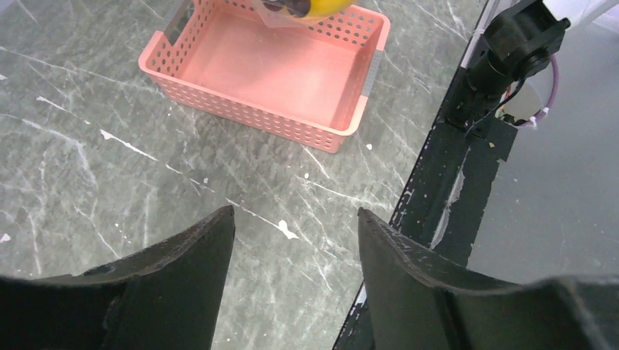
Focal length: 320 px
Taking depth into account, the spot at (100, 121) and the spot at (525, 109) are 67.0 cm apart.
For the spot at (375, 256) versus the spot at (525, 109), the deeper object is the spot at (525, 109).
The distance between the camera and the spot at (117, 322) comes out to 5.9 cm.
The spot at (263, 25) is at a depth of 53.5 cm.
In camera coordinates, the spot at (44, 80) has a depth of 47.7 cm.
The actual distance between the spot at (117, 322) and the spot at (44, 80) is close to 58.3 cm.
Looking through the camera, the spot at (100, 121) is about 46.2 cm away.
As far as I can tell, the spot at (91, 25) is 51.5 cm from the camera.
